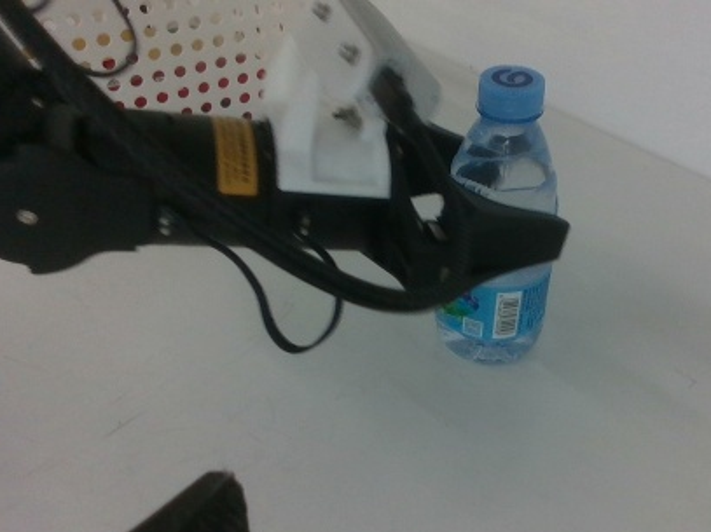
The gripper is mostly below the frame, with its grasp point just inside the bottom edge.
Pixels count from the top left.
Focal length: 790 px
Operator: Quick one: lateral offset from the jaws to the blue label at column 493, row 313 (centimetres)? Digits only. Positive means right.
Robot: 1.7
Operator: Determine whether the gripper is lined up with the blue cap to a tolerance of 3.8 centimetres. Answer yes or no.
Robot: no
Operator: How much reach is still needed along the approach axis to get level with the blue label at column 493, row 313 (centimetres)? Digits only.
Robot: 29.3
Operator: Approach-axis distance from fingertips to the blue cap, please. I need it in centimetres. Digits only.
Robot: 26.6
